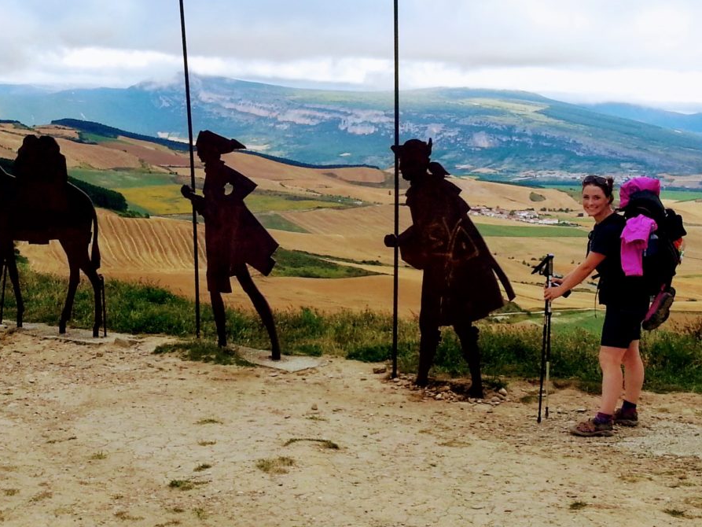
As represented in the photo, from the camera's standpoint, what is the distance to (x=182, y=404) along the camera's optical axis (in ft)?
27.5

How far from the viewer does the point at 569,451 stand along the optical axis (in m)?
7.39

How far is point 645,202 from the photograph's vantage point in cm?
790

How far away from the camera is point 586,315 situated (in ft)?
46.7

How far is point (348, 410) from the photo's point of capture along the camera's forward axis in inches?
329

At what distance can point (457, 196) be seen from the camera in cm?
921

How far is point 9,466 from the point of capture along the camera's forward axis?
6559 millimetres

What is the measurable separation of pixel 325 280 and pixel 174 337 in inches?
325

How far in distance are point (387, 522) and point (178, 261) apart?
78.6 feet

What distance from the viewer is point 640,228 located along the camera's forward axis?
7684 mm

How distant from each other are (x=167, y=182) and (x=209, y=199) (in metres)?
45.7

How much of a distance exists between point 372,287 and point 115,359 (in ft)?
28.4

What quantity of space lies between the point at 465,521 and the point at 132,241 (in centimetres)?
2582

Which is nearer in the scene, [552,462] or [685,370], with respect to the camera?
[552,462]

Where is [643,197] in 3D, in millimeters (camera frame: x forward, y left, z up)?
(7951, -2337, 536)

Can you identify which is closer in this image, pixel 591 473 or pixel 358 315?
pixel 591 473

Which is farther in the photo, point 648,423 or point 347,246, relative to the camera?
point 347,246

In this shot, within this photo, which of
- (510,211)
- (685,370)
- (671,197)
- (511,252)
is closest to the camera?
(685,370)

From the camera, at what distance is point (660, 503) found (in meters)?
6.16

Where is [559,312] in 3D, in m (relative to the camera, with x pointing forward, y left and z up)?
(13.35, -2.80, -0.66)

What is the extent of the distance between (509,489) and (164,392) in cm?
364

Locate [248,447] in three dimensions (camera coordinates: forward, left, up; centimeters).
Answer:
(713, 76, -136)

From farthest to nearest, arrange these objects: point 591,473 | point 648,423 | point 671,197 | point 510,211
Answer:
point 671,197, point 510,211, point 648,423, point 591,473
